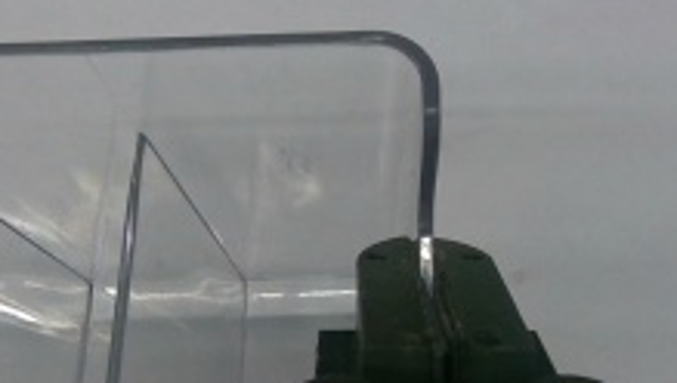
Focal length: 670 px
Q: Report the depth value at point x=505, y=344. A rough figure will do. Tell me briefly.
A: Around 8 centimetres.
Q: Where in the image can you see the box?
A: x=20, y=270
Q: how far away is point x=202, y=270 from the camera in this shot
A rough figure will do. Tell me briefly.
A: 20 centimetres.
